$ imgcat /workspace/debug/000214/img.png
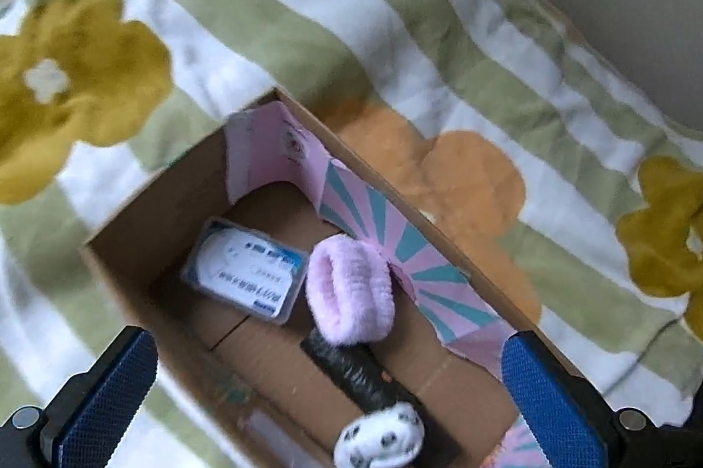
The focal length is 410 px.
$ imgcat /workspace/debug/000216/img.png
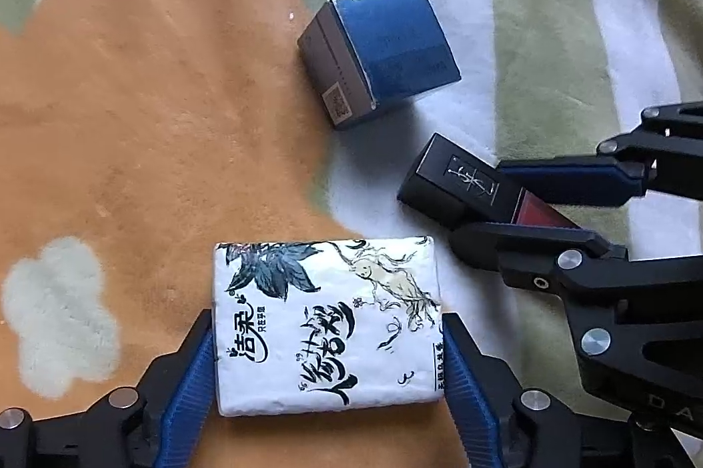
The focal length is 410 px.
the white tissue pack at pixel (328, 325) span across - 6.0 centimetres
